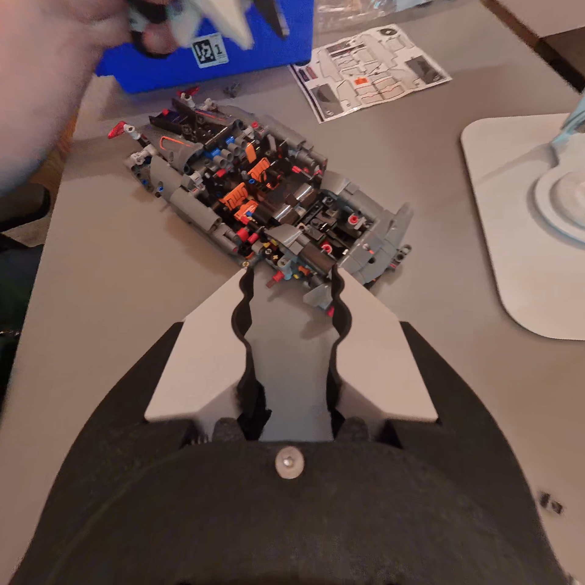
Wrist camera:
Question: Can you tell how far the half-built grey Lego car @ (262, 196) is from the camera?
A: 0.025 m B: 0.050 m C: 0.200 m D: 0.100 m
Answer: C: 0.200 m

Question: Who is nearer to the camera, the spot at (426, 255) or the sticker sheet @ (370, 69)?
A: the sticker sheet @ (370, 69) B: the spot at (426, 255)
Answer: B: the spot at (426, 255)

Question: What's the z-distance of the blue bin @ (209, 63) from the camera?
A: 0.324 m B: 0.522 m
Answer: A: 0.324 m

